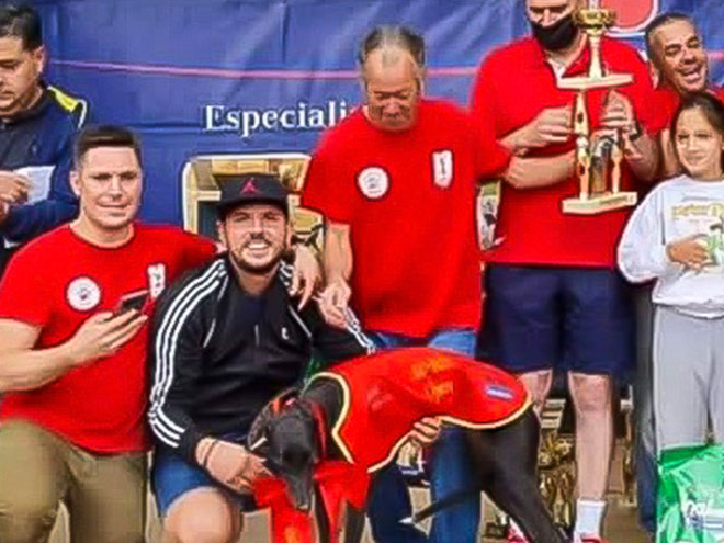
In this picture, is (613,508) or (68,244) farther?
(613,508)

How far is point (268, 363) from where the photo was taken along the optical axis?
447 cm

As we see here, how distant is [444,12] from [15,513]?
2.78 meters

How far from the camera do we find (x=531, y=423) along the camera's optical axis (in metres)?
4.45

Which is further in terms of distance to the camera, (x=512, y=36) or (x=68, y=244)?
(x=512, y=36)

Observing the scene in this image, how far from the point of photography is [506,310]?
15.5ft

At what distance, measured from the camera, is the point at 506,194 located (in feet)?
15.5

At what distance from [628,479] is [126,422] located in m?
1.95

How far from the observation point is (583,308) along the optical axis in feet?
15.4

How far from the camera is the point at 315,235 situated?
18.9ft

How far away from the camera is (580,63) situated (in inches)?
182

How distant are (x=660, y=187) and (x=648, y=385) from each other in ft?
1.88

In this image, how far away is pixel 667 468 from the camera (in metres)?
4.33

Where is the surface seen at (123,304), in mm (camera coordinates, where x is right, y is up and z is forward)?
(-555, -76, 4479)

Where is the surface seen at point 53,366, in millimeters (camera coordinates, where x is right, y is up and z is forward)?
(-696, -215, 4348)

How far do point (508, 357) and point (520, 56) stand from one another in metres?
0.74

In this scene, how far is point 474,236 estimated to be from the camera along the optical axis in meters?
4.66

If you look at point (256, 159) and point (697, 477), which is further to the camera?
point (256, 159)

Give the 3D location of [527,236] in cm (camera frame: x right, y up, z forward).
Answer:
(40, 9, 470)

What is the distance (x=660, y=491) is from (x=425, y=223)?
84 cm

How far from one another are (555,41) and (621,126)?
0.26 metres
